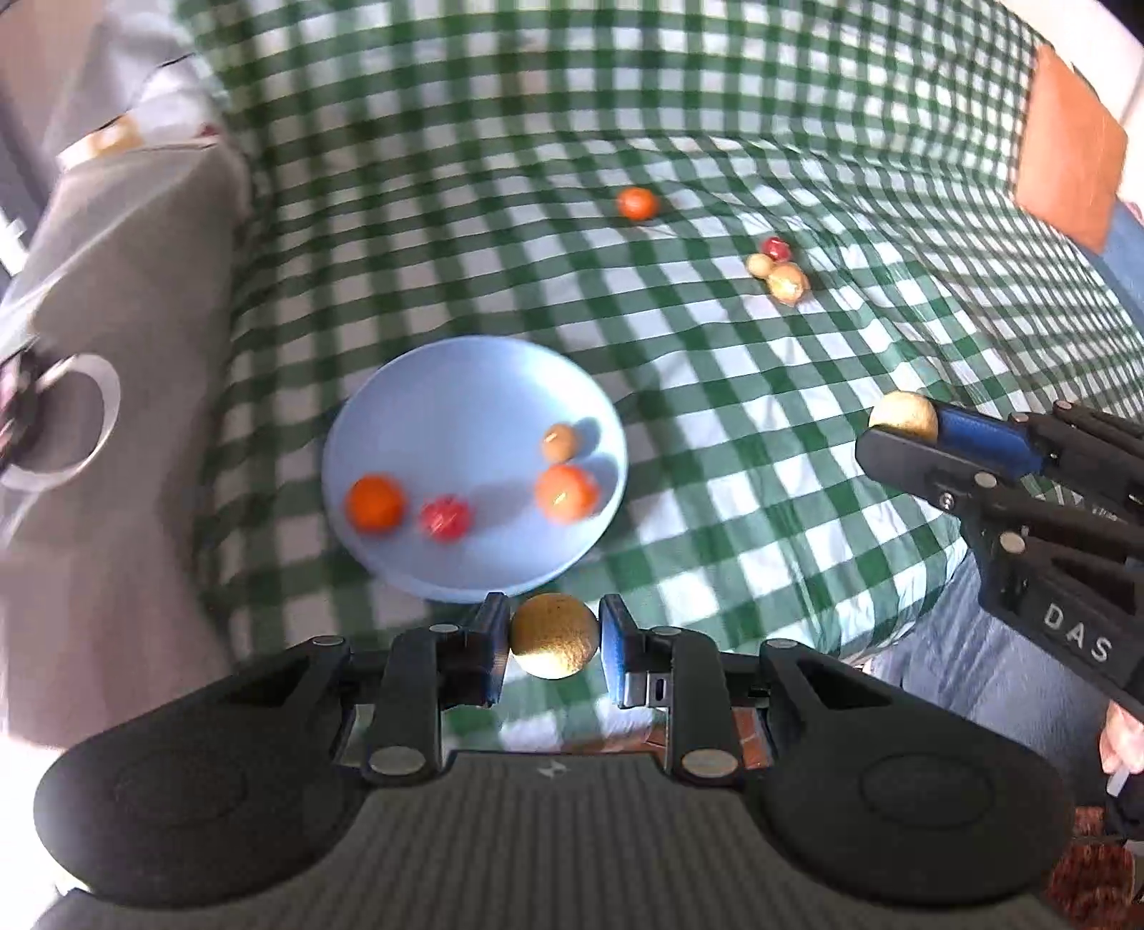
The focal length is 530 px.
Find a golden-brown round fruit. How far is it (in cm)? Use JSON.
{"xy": [558, 443], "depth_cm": 34.4}
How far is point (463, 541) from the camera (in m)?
0.322
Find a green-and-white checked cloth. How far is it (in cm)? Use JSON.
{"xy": [442, 156], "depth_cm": 52.4}
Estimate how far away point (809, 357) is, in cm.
42.6
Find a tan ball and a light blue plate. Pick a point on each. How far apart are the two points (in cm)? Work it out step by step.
Tan ball: at (554, 634), depth ≈ 13.3 cm
Light blue plate: at (458, 415), depth ≈ 36.5 cm
Difference in the image plane ≈ 10.8 cm
Depth difference = 36.5 - 13.3 = 23.2 cm
Distance = sqrt(difference in the image plane^2 + depth difference^2) = sqrt(10.8^2 + 23.2^2) = 25.6 cm
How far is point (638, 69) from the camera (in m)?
0.509
